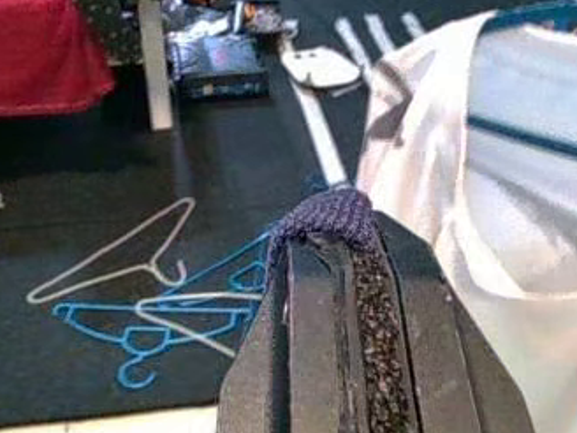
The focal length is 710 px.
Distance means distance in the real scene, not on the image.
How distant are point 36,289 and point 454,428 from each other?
1.18 metres

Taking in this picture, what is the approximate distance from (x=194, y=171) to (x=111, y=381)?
19.80 inches

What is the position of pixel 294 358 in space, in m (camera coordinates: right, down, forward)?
(0.001, 0.015, 0.076)

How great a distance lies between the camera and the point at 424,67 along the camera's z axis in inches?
13.44

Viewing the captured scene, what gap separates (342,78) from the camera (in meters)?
1.69

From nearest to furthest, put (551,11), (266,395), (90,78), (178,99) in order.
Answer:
(266,395) → (551,11) → (90,78) → (178,99)

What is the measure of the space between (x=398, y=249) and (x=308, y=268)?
0.01 metres

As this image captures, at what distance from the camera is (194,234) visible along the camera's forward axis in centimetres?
127.3

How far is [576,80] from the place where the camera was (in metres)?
0.31

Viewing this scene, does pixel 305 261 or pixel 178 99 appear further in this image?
pixel 178 99

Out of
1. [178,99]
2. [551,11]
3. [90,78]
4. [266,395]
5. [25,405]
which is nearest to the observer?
[266,395]

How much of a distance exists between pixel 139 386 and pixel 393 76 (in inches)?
30.78

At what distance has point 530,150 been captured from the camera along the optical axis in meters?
0.33

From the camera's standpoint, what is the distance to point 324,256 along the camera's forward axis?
0.09 metres

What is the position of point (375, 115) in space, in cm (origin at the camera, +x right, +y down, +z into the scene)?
(4.7, -5.5, 38.5)

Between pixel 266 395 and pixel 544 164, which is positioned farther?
pixel 544 164

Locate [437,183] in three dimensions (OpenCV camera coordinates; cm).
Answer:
(6.9, -1.5, 33.2)

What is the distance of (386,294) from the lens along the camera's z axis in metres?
0.08

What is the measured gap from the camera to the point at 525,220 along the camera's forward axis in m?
0.34

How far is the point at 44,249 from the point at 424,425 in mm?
1245

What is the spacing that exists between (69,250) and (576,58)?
1.06 metres

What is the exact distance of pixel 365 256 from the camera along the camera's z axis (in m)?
0.09

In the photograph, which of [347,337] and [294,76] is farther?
[294,76]
